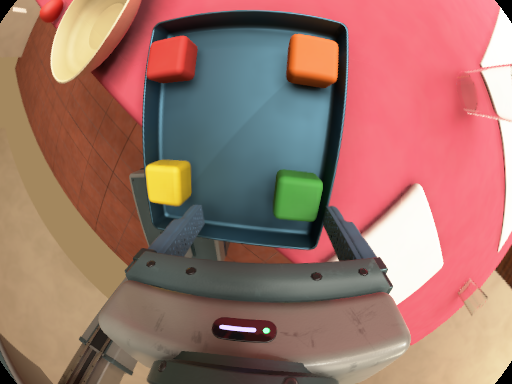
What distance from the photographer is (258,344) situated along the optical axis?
3.9 cm

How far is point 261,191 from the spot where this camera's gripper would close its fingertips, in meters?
0.032

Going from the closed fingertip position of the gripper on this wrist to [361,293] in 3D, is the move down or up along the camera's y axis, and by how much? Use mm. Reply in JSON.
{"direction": "down", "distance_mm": 16}

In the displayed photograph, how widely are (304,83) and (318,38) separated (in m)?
0.043

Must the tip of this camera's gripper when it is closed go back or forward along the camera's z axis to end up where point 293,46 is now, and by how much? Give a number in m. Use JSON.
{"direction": "back", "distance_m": 0.054}

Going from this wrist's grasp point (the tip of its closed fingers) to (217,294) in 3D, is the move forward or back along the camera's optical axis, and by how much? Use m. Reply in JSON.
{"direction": "back", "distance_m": 0.105}

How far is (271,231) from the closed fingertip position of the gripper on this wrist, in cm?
4.4

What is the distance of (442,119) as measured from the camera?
0.135 m

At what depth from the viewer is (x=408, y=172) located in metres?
0.166

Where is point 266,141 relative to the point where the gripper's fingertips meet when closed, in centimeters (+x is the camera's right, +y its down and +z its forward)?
(0.4, -6.8, 0.6)

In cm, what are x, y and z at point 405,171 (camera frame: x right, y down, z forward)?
(17.5, -2.4, 16.6)

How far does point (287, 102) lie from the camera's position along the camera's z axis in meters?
0.154

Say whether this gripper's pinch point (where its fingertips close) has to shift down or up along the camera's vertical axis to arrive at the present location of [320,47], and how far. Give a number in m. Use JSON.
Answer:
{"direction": "up", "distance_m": 0.132}

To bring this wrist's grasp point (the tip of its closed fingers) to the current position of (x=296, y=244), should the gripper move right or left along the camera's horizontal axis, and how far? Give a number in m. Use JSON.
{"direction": "right", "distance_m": 0.035}

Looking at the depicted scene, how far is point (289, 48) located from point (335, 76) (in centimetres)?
4.2

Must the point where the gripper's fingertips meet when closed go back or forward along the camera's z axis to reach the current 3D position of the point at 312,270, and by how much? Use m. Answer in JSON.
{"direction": "back", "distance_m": 0.095}

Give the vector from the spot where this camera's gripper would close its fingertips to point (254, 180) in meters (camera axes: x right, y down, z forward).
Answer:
(-0.008, -0.033, 0.020)

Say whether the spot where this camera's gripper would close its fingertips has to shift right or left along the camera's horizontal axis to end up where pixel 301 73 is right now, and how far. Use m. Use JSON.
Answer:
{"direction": "right", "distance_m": 0.028}

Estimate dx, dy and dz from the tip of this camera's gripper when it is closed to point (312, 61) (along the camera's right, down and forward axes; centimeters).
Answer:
(3.6, -11.9, -5.2)

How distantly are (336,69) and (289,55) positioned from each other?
0.038m
